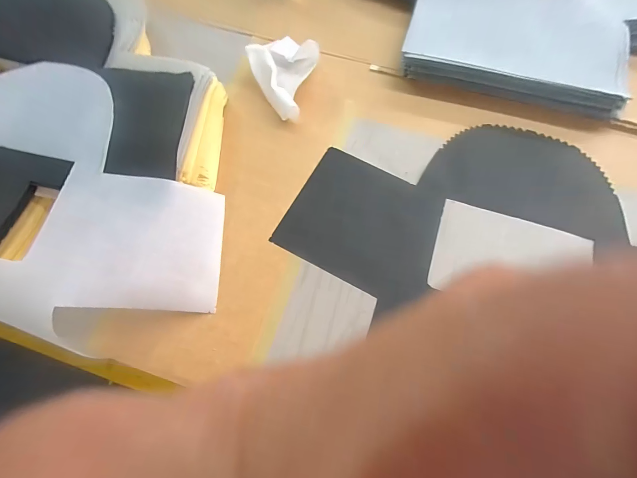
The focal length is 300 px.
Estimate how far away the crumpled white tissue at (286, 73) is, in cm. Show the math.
Edges: (287, 36), (287, 120)
Physical span ≈ 11.3 cm
Apparent span = 120 − 36 = 84 px
Depth = focal length × physical span ÷ apparent span = 300 × 11.3 ÷ 84 = 40.4 cm
